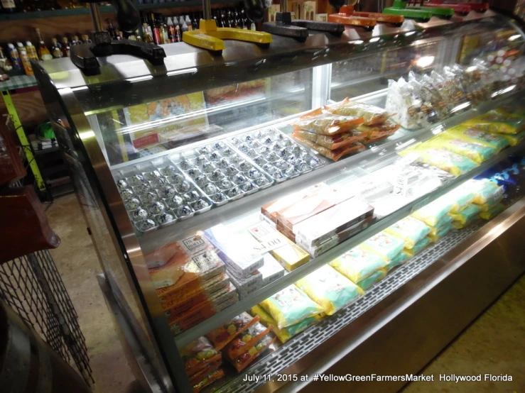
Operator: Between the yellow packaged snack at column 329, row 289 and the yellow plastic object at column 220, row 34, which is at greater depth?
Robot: The yellow packaged snack is farther.
